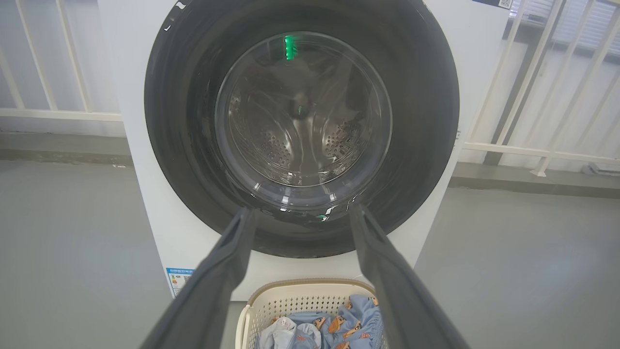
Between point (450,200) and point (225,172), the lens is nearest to point (225,172).
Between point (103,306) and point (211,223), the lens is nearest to point (211,223).
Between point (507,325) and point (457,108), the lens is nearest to point (457,108).
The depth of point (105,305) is 55.3 centimeters.
